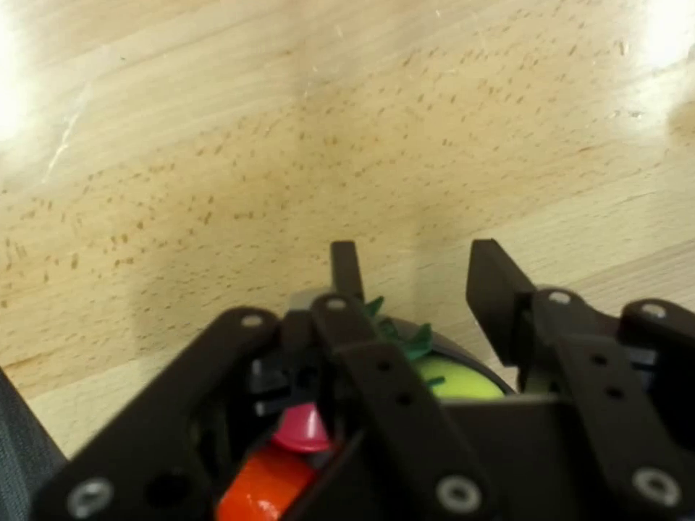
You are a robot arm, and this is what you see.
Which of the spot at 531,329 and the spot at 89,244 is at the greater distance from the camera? spot at 89,244
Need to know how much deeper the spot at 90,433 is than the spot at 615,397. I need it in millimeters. 175
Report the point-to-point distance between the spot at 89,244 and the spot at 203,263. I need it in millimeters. 51
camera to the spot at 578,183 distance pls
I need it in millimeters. 240
